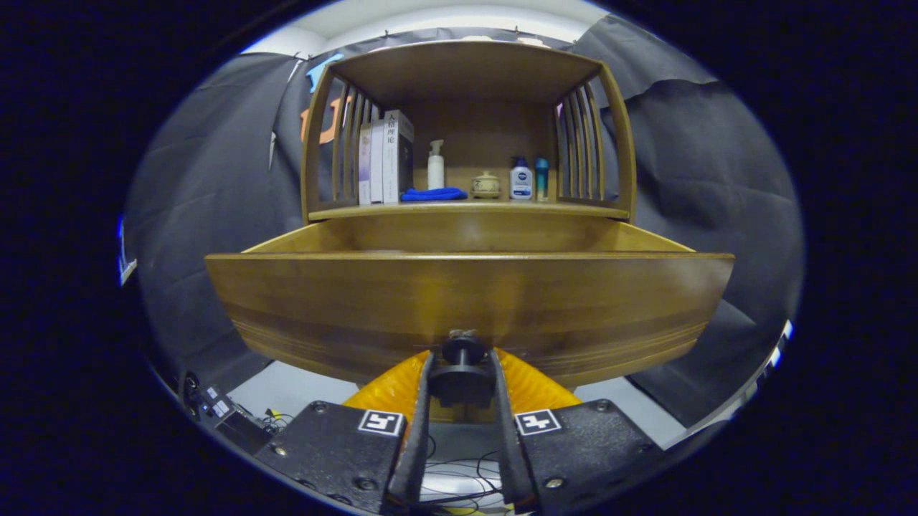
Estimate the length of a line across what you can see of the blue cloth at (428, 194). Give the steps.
Physical size ≈ 14.6 cm
Endpoints: (401, 196), (466, 193)
Size in pixels = √((466 - 401)² + (196 - 193)²) = 65 px
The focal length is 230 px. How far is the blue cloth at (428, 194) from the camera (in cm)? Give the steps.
Distance from the camera = focal length × physical size / size in pixels = 230 × 14.6 / 65 = 51.7 cm
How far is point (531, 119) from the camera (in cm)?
53.5
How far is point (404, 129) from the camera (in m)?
0.473
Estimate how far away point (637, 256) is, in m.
0.128
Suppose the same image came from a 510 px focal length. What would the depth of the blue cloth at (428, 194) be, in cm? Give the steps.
Distance from the camera = focal length × physical size / size in pixels = 510 × 14.6 / 65 = 114.6 cm
